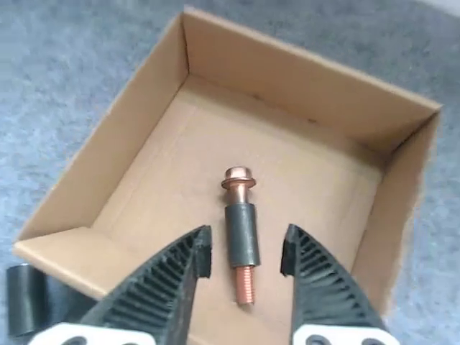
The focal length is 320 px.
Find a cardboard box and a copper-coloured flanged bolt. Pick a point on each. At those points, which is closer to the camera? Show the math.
Cardboard box: at (334, 141), depth ≈ 21.5 cm
Copper-coloured flanged bolt: at (240, 212), depth ≈ 18.0 cm
Depths: 18.0 < 21.5
Answer: copper-coloured flanged bolt
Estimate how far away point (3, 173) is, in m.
0.201
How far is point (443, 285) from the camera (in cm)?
18.8
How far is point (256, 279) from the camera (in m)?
0.183
